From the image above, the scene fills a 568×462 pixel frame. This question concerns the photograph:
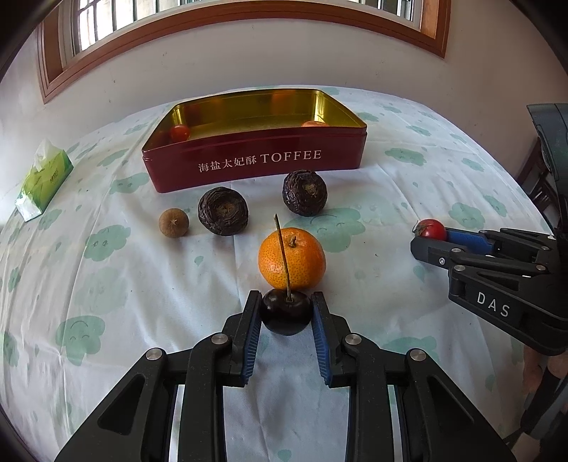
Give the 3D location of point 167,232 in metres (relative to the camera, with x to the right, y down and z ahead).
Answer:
(-0.092, -0.006, 0.152)

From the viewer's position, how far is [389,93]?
23.65 inches

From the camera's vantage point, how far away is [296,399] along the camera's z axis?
9.7 centimetres

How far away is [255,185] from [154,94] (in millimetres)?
622

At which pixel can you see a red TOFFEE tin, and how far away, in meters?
(255, 160), 0.198 meters

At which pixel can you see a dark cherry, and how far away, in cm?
[284,314], 10.4 cm

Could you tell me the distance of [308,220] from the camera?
17.9 centimetres

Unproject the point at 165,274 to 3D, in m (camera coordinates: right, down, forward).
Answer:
(-0.089, 0.025, 0.143)

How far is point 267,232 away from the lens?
169mm

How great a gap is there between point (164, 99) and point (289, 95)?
0.486m

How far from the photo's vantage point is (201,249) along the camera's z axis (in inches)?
6.18

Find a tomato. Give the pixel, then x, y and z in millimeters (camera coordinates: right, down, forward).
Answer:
(180,132), at (-144, -147, 246)

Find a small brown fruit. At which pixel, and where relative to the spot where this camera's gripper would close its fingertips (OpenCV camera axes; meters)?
(173, 221), offset (-0.085, -0.049, 0.019)

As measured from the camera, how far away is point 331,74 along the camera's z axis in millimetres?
543

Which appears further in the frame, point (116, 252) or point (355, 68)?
point (355, 68)

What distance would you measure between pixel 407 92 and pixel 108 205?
0.935 meters

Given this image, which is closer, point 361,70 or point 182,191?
point 182,191

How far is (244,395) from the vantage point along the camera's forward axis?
0.319 feet

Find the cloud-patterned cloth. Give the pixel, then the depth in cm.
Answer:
(106, 284), 13.3 cm

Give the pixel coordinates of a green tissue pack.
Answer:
(44, 180)

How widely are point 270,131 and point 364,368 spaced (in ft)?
0.616

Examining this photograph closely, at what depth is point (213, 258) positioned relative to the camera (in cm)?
15.3

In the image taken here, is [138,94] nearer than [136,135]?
No
